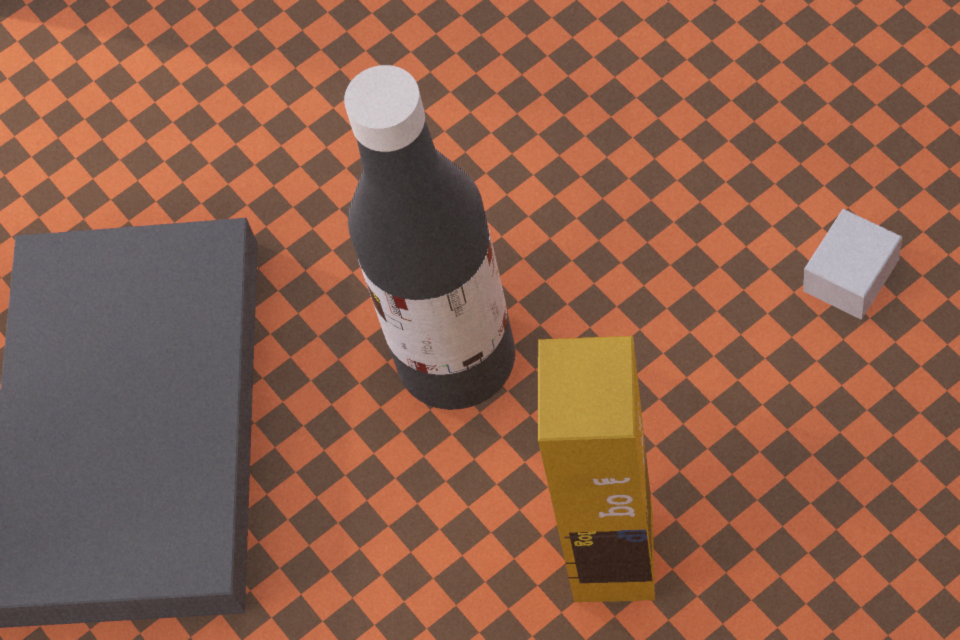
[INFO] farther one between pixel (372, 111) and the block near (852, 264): the block near (852, 264)
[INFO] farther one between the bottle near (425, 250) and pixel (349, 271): pixel (349, 271)
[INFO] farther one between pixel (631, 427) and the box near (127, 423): the box near (127, 423)
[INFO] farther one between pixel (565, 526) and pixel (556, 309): pixel (556, 309)
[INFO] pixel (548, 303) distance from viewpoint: 1022 millimeters
